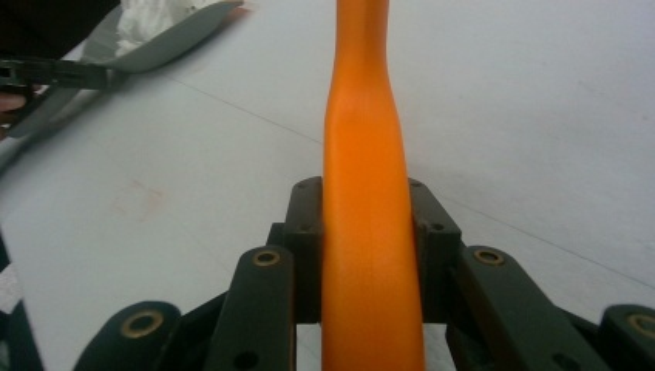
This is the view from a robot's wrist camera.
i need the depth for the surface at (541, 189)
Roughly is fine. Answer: 15 cm
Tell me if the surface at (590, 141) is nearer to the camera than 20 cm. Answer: yep
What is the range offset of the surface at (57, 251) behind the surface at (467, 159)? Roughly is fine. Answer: 8 cm
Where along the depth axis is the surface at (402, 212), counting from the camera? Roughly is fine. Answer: 8 cm
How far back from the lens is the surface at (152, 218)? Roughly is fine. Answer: 23 cm
